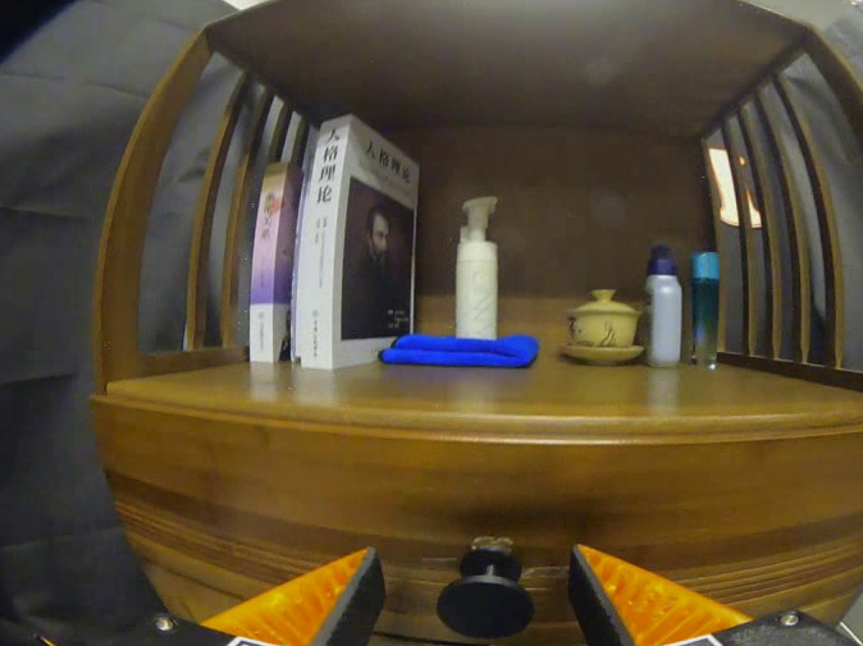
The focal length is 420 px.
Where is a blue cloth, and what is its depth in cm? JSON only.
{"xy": [420, 349], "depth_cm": 39.0}
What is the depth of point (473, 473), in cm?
17.0
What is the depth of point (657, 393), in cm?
23.6
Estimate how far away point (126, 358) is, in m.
0.223
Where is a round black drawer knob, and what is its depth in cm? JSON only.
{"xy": [483, 608], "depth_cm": 13.0}
